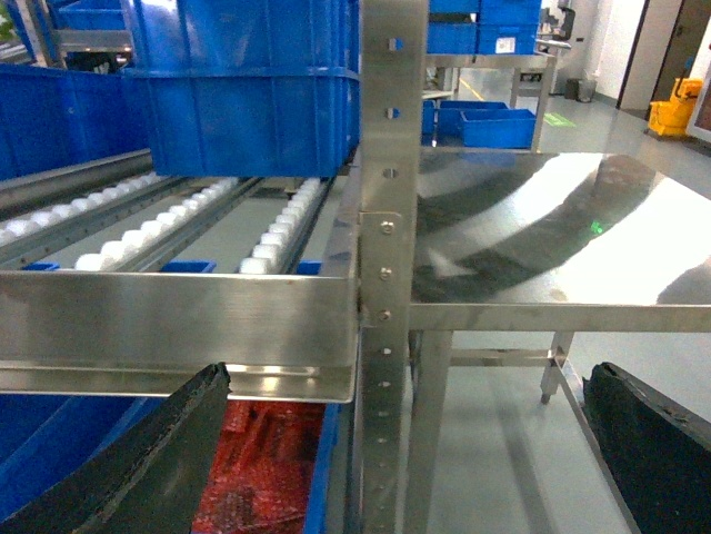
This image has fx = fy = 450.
1. how far apart pixel (593, 249) and the steel table seen at (556, 233)
Measure in centimetres. Leave out the unit.
6.4
2. Does this frame include the rack post?
yes
3. Please estimate how far pixel (210, 199) lies from pixel (193, 63). Measure in centimetres. Leave out the unit.
22.9
